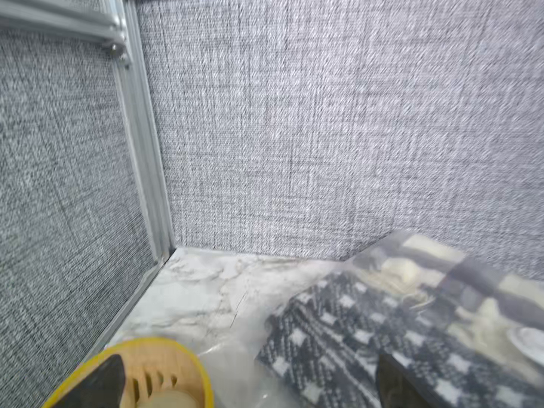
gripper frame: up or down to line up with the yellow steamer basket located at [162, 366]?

Down.

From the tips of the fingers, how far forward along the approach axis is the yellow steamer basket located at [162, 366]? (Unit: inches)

4.3in.

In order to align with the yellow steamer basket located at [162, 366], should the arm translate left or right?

Left.

